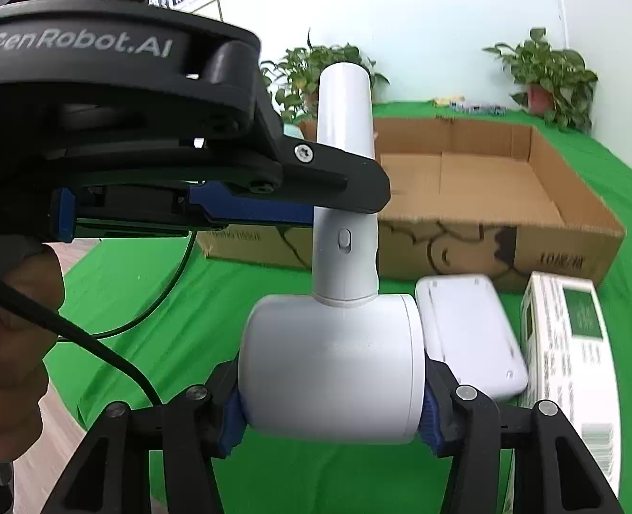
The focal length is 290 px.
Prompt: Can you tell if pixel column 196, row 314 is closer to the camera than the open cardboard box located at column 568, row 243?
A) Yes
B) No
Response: B)

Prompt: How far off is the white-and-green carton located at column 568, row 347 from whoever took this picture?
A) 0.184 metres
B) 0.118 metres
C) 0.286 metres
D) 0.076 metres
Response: B)

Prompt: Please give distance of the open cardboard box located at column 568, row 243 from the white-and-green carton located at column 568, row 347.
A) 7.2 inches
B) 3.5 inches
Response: B)

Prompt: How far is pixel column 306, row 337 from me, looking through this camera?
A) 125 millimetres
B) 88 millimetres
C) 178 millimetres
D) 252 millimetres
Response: B)

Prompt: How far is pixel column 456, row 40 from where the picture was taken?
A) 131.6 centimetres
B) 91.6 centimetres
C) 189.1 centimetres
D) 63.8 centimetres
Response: B)

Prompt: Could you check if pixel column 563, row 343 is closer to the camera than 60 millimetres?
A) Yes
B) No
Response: B)

